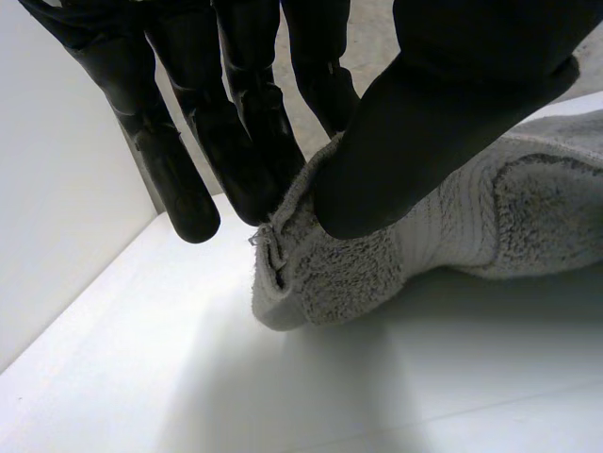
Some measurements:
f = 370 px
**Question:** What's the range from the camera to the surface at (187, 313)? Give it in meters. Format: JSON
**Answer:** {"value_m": 0.307}

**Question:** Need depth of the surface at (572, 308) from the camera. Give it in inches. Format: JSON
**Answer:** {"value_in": 7.5}

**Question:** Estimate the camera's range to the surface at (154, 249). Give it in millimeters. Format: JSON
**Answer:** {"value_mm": 484}

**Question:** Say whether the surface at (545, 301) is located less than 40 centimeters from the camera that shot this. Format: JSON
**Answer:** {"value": true}

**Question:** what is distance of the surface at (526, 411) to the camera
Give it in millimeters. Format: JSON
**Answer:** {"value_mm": 149}

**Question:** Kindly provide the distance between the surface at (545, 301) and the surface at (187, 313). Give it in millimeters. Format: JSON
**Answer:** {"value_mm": 254}

